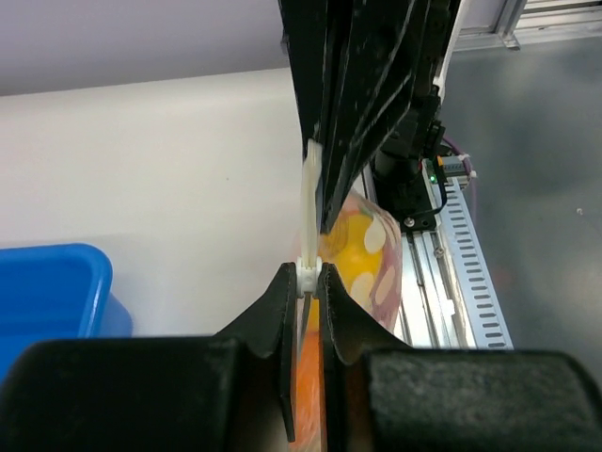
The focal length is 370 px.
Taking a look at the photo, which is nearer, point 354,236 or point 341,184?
point 341,184

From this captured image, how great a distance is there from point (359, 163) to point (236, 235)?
1.137 ft

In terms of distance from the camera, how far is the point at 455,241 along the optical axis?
0.465 metres

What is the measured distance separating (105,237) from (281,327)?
1.640ft

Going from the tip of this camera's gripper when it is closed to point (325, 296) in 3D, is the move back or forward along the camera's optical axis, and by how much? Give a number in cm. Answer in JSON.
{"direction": "back", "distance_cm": 4.2}

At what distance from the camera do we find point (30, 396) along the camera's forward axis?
3.2 cm

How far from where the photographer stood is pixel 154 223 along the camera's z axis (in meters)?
0.511

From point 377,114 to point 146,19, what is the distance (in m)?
0.619

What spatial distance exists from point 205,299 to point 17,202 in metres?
0.349

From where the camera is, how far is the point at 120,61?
2.192ft

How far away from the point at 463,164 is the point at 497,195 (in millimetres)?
63

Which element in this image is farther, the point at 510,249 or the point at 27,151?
the point at 27,151

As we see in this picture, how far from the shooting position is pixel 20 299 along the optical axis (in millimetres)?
406

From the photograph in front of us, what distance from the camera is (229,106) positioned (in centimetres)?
61.8

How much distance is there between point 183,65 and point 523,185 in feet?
1.999

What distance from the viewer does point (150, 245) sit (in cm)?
49.5

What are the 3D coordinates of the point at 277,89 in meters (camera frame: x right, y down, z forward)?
(-0.048, -0.236, 0.633)

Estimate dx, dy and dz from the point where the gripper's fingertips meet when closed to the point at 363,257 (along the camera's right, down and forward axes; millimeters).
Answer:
(29, -3, 41)

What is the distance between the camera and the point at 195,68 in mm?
688

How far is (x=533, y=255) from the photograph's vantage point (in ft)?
1.478

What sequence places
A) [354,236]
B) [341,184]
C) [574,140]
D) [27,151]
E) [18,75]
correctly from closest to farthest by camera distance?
1. [341,184]
2. [354,236]
3. [574,140]
4. [27,151]
5. [18,75]

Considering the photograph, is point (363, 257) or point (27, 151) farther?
point (27, 151)

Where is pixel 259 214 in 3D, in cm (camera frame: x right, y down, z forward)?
(-6.4, -1.7, 50.8)

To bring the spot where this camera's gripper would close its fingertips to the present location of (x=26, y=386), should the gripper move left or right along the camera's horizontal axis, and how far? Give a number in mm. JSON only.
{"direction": "left", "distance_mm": 26}

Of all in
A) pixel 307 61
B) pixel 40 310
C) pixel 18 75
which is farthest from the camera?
pixel 18 75

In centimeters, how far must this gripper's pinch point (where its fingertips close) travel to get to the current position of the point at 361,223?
5.6

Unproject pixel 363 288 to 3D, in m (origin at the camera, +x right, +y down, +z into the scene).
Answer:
(0.030, 0.032, 0.192)
